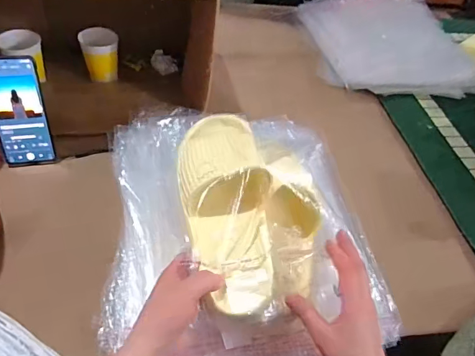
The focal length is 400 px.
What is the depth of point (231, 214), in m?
0.41
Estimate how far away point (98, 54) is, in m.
0.73
